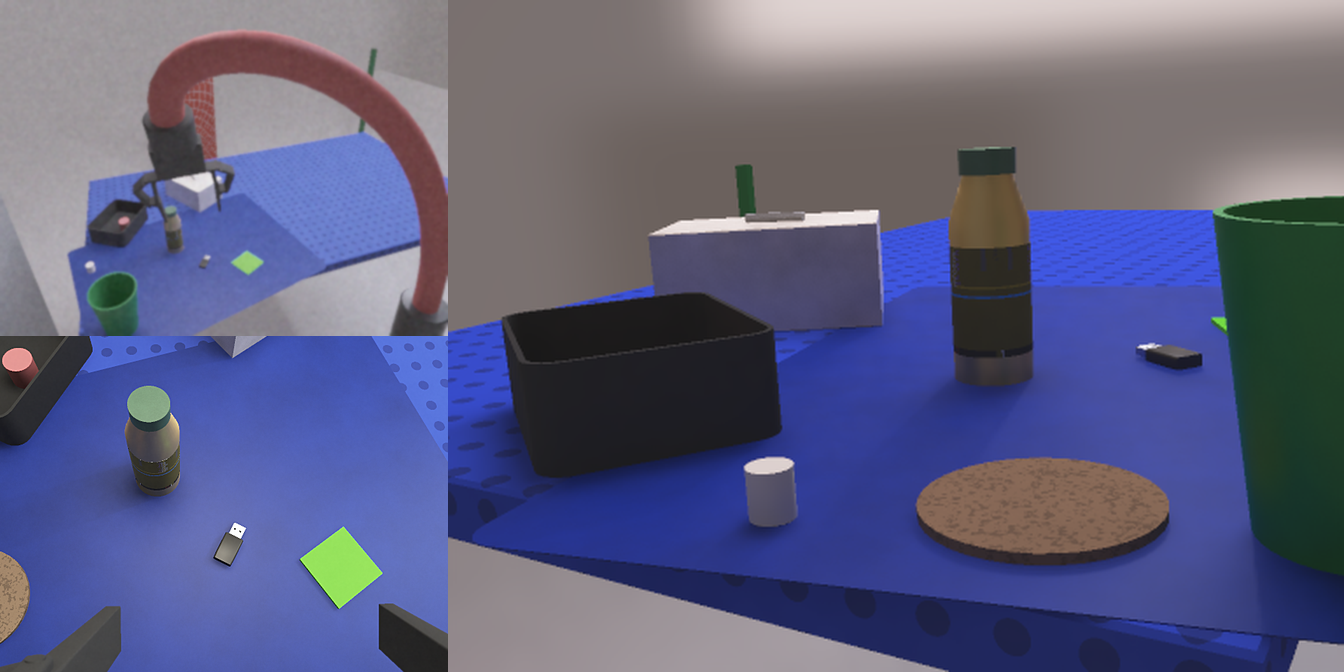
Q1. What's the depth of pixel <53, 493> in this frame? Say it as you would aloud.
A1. Forty centimetres.

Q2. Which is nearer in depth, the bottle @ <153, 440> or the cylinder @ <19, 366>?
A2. The bottle.

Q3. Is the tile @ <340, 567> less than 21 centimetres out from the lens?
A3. No.

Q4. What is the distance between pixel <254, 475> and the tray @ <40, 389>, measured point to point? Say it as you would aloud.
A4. Twenty-two centimetres.

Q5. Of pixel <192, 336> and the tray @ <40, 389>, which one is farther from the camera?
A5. Pixel <192, 336>.

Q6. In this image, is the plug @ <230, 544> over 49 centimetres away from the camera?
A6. No.

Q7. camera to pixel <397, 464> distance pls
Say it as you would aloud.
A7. Forty-four centimetres.

